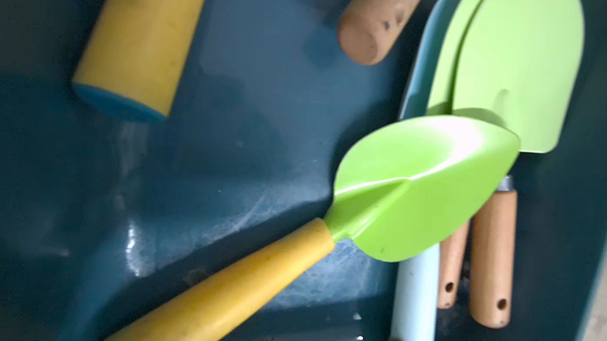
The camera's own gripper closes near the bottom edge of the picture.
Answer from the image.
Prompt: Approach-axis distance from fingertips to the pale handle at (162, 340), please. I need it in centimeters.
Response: 1.4 cm

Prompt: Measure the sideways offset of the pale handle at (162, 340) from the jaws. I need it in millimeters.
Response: 71 mm left

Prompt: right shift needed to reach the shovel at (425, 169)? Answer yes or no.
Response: Yes

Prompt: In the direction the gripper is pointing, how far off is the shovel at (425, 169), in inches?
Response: 3.0 in

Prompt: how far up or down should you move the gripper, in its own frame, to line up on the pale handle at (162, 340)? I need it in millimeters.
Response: 27 mm down

